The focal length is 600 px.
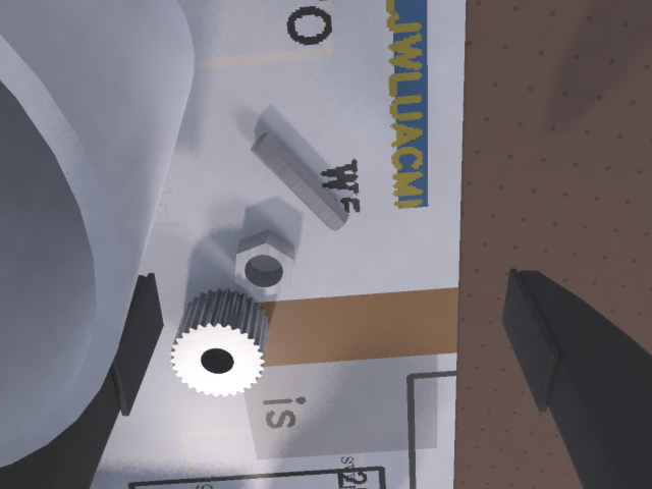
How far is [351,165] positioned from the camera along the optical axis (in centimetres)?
16.3

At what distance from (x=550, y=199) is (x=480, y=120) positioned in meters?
0.032

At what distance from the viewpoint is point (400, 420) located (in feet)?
0.688

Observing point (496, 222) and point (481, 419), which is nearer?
point (496, 222)

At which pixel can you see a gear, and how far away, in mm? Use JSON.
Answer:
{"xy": [223, 330], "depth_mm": 168}

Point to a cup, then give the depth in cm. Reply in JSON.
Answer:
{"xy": [18, 213], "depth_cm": 12.6}

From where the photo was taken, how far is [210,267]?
7.03 inches

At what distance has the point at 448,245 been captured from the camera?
17.5 cm

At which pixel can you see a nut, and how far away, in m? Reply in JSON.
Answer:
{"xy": [261, 278], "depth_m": 0.176}

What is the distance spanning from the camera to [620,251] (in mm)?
179

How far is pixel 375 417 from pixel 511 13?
0.135m

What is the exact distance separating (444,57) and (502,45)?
0.049 feet

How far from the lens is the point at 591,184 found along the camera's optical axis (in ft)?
0.553

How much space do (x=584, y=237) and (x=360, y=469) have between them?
0.378 feet

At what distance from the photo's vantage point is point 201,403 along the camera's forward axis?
0.205 meters

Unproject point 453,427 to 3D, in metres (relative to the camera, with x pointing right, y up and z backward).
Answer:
(0.045, -0.065, -0.211)

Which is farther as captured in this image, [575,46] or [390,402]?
[390,402]

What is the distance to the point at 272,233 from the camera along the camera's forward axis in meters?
0.172

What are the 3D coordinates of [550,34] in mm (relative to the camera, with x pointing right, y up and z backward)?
(56, 52, -149)
